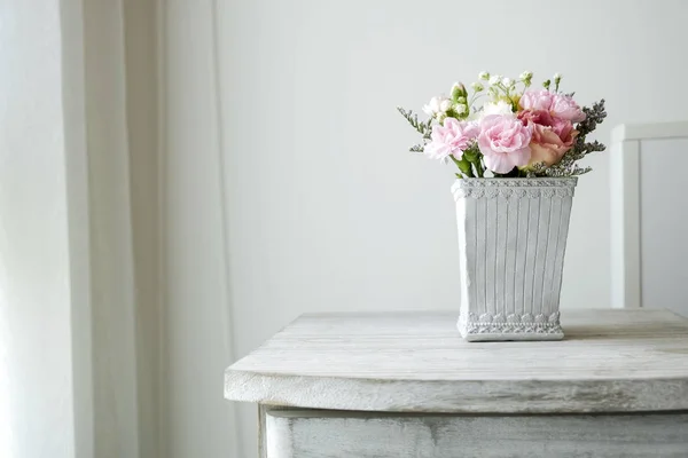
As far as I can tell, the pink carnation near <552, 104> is one hundred twelve centimetres from the camera.
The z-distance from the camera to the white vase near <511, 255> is one hundred fourteen centimetres.
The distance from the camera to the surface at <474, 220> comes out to one hundred fourteen centimetres.
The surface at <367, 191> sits one hundred sixty-four centimetres from the camera.
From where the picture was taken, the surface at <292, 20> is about one hundred sixty-six centimetres away.
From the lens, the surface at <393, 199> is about one hundred sixty-four centimetres away.
